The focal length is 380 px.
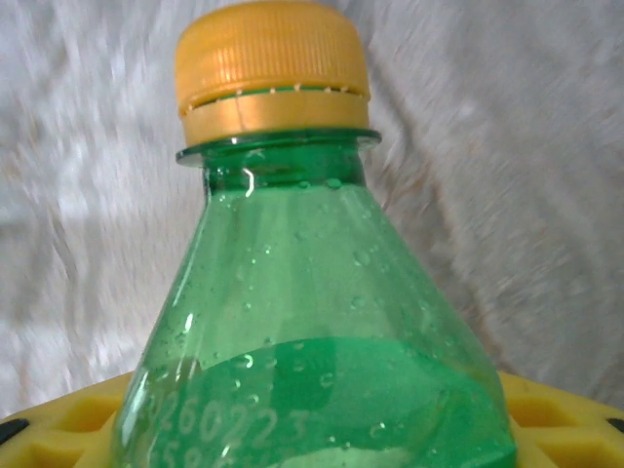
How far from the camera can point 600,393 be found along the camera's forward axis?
0.194 meters

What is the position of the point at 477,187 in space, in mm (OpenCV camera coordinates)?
(100, -29, 232)

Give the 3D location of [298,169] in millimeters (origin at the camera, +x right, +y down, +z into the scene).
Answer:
(-3, -12, 68)

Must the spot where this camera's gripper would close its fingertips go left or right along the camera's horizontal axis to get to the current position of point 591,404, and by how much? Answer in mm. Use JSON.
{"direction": "right", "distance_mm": 49}

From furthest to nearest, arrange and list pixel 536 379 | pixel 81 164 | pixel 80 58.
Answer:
pixel 80 58 > pixel 81 164 > pixel 536 379

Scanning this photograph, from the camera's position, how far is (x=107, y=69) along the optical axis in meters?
0.297

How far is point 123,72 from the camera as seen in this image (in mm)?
294

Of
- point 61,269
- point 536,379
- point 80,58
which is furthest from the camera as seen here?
point 80,58

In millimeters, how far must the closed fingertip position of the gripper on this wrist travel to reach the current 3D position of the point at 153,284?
182

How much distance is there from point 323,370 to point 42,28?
39.9cm

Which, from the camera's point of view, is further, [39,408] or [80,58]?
[80,58]

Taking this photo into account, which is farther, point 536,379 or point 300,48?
point 536,379

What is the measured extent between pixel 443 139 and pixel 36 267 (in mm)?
286

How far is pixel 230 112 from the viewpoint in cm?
6.6

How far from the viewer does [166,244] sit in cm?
25.0

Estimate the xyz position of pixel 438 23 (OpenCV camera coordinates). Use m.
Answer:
(0.088, -0.149, 0.267)

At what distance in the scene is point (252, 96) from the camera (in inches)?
2.57

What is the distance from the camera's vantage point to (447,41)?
0.263 meters

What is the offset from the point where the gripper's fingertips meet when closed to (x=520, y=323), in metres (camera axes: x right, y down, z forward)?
(0.113, 0.014, 0.115)

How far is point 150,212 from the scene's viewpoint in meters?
0.257

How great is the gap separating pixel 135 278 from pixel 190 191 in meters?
0.067

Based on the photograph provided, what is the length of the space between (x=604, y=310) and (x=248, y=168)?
22.4cm

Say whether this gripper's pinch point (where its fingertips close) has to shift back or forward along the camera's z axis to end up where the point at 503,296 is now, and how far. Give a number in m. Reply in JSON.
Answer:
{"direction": "forward", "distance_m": 0.120}

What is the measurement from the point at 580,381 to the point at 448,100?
0.181 m

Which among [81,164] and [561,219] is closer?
[561,219]

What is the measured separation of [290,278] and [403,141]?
20.6cm

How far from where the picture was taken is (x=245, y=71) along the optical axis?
0.065 m
